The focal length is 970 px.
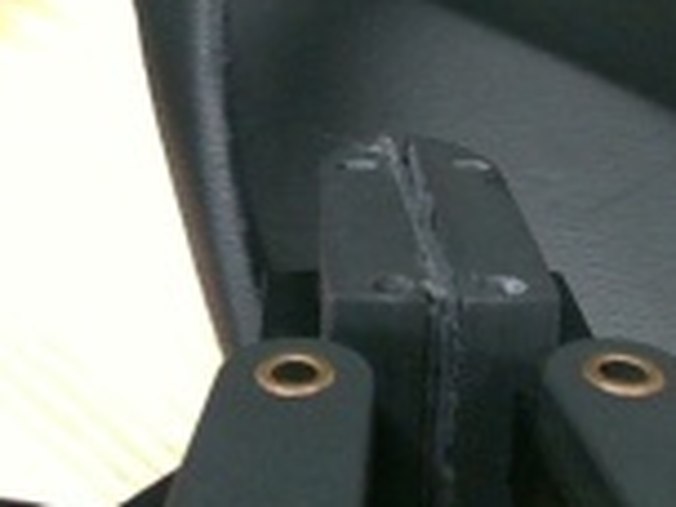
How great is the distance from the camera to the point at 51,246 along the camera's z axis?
17.9 cm

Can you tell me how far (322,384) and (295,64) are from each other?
0.341 ft

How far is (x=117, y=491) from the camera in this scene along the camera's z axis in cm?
16.3

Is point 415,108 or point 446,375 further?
point 415,108

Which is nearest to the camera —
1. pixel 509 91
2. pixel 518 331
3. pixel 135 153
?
pixel 518 331

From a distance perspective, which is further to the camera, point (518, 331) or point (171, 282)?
point (171, 282)

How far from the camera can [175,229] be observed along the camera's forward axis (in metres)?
0.173

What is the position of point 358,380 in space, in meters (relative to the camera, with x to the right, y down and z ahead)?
(0.001, 0.009, 0.071)

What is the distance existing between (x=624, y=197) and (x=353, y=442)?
0.090 metres

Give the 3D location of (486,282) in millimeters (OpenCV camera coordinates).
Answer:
(12, 2, 81)

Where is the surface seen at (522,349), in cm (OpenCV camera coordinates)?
(1.5, 0.8, 8.0)

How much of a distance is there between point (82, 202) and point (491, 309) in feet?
0.390

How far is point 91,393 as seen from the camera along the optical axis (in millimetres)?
169

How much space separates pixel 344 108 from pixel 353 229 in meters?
0.077

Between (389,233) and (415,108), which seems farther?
(415,108)

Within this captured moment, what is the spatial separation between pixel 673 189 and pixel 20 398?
0.377 ft

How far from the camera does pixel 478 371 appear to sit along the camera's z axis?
80mm

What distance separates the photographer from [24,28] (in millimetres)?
195

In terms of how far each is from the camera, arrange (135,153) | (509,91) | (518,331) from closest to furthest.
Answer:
1. (518,331)
2. (509,91)
3. (135,153)

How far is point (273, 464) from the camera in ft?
0.207

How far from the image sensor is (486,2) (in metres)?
0.161

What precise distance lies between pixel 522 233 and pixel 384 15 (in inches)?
3.46

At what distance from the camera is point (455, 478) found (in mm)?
84
